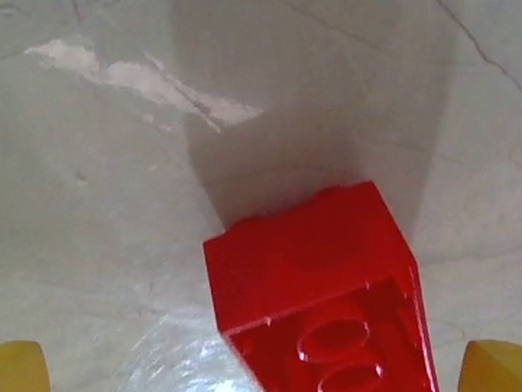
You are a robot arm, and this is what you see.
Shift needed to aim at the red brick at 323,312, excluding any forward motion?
Right 1.1 cm, up 1.0 cm
